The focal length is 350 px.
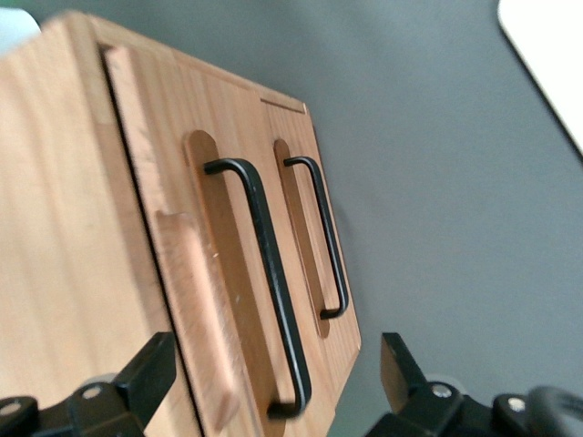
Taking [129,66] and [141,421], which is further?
[129,66]

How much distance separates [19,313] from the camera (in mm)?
211

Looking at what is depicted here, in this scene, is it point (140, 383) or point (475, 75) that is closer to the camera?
point (140, 383)

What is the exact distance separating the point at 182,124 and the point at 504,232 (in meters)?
0.371

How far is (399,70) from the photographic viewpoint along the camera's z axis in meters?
0.412

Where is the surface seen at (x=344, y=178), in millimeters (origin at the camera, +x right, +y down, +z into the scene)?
(64, -52, 460)

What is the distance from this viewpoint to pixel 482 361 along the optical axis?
434mm

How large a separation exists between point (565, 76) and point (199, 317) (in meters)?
0.416

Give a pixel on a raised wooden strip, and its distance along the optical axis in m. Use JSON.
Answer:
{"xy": [196, 310], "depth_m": 0.189}

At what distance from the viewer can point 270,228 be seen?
0.204m

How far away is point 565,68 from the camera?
0.353 meters

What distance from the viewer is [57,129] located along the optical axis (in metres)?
0.173

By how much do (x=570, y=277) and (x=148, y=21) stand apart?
2.163ft

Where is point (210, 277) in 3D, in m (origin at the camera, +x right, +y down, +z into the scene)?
(-0.047, 0.032, 0.194)

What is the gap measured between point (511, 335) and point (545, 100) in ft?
0.883

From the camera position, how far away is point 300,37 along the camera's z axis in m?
0.448

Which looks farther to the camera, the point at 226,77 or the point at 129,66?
the point at 226,77

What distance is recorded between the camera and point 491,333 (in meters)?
0.424
